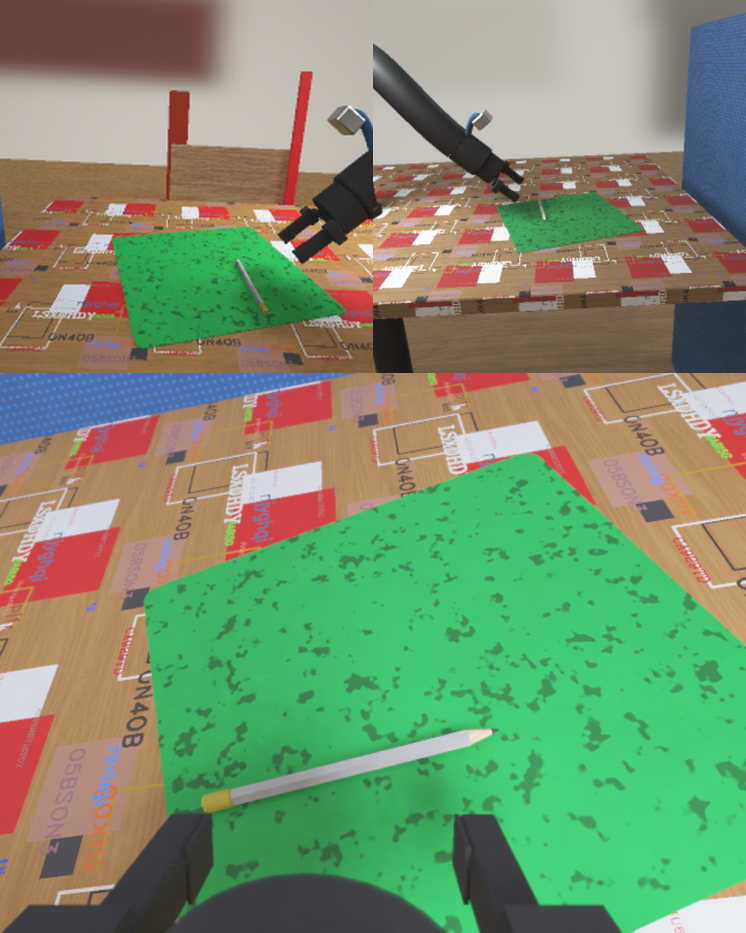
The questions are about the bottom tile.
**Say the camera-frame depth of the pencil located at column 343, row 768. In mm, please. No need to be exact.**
225 mm

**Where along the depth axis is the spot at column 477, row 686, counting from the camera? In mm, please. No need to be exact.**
248 mm

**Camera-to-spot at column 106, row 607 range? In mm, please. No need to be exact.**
326 mm

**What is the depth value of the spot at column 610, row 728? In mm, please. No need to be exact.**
225 mm

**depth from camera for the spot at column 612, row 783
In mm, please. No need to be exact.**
211 mm

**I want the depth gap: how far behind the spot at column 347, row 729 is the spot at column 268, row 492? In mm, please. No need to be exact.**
127 mm

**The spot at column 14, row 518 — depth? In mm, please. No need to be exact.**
407 mm

